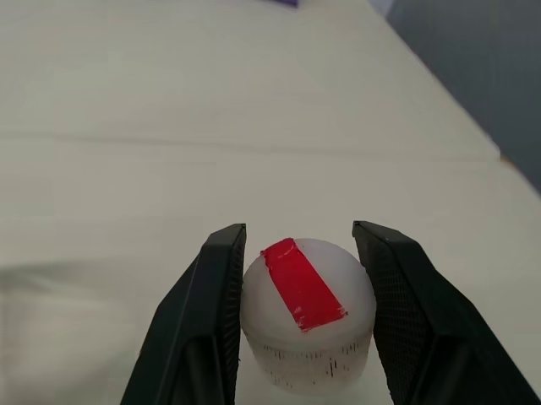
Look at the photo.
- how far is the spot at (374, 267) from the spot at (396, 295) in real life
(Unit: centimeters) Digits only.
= 1.3
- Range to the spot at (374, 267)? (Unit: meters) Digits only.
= 0.083
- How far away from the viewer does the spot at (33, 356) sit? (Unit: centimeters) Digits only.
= 14.3
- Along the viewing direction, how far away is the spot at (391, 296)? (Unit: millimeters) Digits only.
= 72
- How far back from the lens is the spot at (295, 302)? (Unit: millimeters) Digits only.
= 72
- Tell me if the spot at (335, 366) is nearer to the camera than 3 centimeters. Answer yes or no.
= no
